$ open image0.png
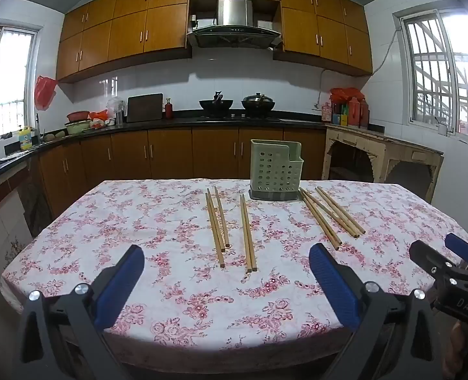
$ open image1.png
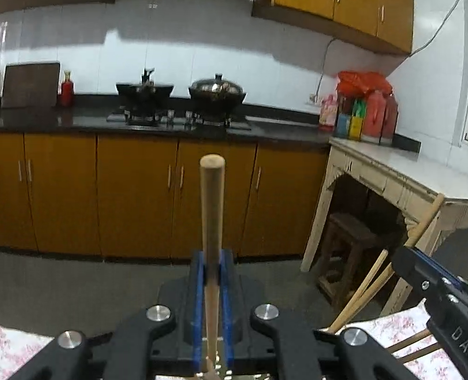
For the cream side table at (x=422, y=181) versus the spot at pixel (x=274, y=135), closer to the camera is the cream side table at (x=422, y=181).
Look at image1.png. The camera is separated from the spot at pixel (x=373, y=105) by 1.7m.
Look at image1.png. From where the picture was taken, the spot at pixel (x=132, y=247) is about 1.4m away.
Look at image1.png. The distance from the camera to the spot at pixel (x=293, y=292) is 1.5m.
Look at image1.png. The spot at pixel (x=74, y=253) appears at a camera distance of 1.4m.
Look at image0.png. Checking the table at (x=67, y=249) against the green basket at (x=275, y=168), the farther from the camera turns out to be the green basket.
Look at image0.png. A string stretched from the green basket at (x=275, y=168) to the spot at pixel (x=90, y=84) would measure 2.6m.
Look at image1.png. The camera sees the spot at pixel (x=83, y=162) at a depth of 1.2m.
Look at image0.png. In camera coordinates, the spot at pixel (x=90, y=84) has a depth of 1.7m.
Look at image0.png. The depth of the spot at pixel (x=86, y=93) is 1.8m.
